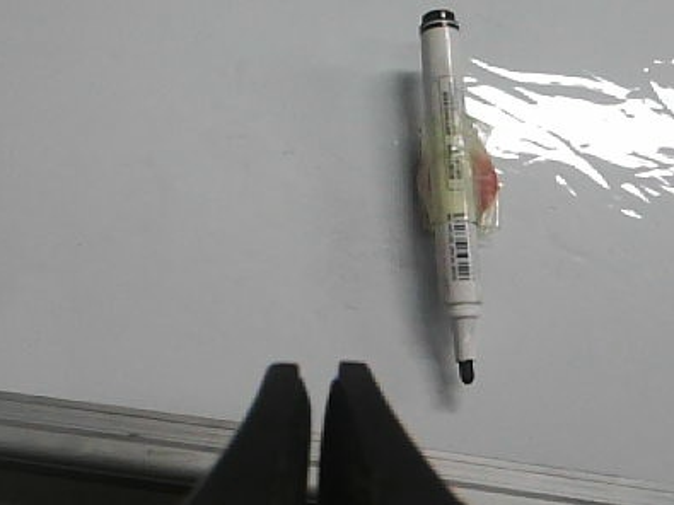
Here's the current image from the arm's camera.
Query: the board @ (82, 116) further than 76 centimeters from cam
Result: No.
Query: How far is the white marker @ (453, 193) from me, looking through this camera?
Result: 29.6 centimeters.
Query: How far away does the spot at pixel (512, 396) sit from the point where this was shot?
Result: 30.0 centimeters.
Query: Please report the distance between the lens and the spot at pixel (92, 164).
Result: 31.8 centimeters.
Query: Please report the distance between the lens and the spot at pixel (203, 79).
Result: 33.0 centimeters.
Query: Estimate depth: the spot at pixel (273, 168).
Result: 32.1 centimeters.
